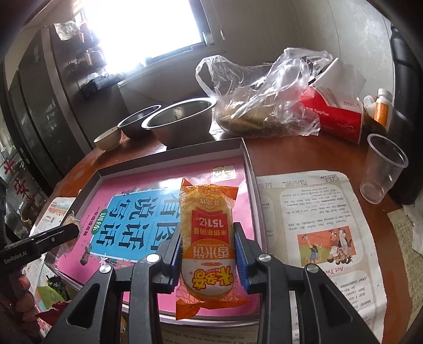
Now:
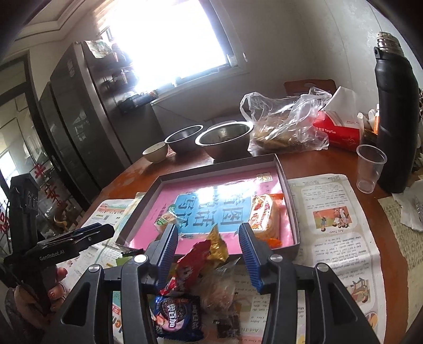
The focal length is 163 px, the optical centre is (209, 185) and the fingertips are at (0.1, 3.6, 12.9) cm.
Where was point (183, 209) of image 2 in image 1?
[113, 218]
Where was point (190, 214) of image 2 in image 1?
[119, 227]
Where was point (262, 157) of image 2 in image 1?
[224, 143]
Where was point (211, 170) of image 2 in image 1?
[158, 161]
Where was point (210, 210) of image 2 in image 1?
[141, 223]
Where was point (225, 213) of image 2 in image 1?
[159, 231]
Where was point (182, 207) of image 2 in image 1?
[113, 214]
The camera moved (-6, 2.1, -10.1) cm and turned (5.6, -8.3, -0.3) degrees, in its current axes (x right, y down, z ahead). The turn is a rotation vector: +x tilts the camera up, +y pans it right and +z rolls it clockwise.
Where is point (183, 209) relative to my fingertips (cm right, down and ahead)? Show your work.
Same point in image 1: (113, 218)
Lens distortion: too large to triangulate
Depth by eye ≈ 32.5 cm
Right of the camera ≈ -5.4 cm
Down from the camera ≈ 4.9 cm
Offset = (right, down, depth) - fingertips = (-5.4, 4.9, 32.5) - (0.1, 3.6, 12.9) = (-5.5, 1.3, 19.6) cm
Is that point where the fingertips would close? no
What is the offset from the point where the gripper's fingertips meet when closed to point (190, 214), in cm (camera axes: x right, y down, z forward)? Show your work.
Same point in image 1: (119, 227)
Lens distortion: too large to triangulate
Depth by eye ≈ 30.5 cm
Right of the camera ≈ -3.6 cm
Down from the camera ≈ 5.6 cm
Offset = (right, down, depth) - fingertips = (-3.6, 5.6, 30.5) - (0.1, 3.6, 12.9) = (-3.7, 2.0, 17.6) cm
Is that point where the fingertips would close? no
